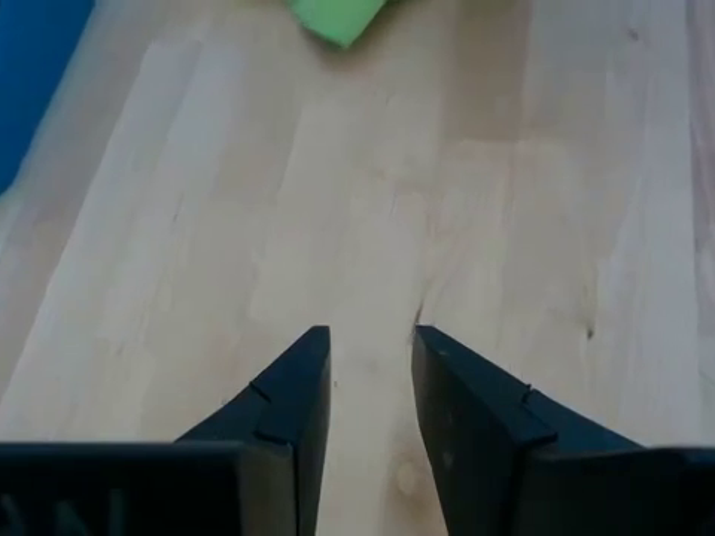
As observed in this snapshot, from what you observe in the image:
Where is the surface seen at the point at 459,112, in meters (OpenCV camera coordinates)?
(0.066, -0.102, 0.323)

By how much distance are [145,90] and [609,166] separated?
33.0 cm

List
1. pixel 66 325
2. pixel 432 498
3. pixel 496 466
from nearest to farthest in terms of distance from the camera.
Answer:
pixel 496 466, pixel 432 498, pixel 66 325

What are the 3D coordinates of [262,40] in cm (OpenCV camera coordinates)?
(-7.4, -17.5, 36.8)

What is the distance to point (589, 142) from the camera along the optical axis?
1.000 feet

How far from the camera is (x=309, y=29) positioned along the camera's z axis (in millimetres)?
367

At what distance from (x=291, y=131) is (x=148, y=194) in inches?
4.25

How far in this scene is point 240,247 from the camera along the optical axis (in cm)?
30.2

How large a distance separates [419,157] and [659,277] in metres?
0.151

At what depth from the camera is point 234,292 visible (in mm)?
290

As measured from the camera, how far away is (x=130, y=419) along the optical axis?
0.267 meters

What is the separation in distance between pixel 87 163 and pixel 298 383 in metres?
0.339

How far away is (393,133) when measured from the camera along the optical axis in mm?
322

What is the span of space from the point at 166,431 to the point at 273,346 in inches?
3.01

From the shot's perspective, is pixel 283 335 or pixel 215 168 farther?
pixel 215 168

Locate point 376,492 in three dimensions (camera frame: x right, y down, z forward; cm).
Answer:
(0.9, 11.2, 24.1)

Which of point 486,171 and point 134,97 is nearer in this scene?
point 486,171

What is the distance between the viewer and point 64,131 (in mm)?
354

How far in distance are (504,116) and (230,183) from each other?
0.185m

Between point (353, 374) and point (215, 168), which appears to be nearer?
point (353, 374)

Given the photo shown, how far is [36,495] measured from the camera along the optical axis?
0.033 meters

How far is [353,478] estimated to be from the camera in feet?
0.803

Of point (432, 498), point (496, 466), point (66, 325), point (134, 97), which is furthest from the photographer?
point (134, 97)
